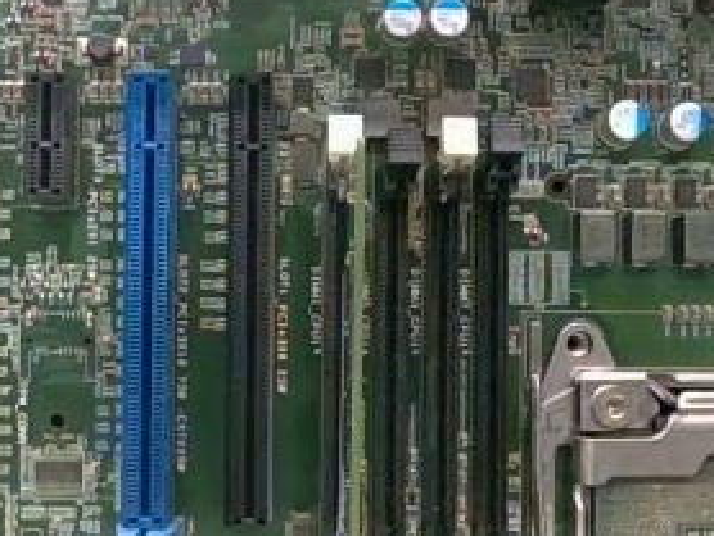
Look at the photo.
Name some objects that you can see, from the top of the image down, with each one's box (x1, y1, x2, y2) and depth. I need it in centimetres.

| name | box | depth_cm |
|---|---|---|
| black expansion slot | [23, 72, 80, 208] | 20.3 |
| black memory slot | [226, 74, 277, 526] | 20.8 |
| silver cylindrical capacitor | [596, 97, 650, 149] | 20.4 |
| silver cylindrical capacitor | [657, 103, 709, 151] | 20.3 |

